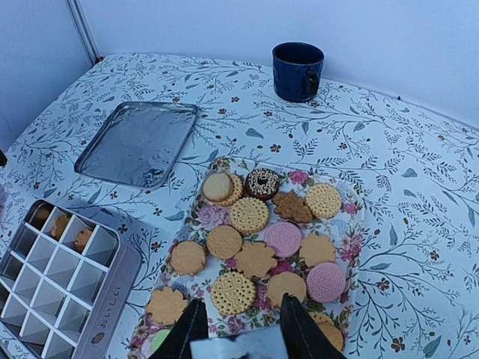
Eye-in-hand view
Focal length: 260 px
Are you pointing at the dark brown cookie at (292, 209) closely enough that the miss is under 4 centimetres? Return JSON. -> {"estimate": false}
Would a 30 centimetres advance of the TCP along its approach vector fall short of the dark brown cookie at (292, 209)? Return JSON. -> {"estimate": false}
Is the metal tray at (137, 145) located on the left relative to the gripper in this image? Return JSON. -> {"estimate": true}
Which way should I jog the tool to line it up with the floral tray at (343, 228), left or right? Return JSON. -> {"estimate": "right"}
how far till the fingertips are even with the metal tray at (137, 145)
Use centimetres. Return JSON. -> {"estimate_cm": 32.3}
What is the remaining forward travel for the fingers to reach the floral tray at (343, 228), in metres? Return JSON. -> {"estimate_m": 0.176}
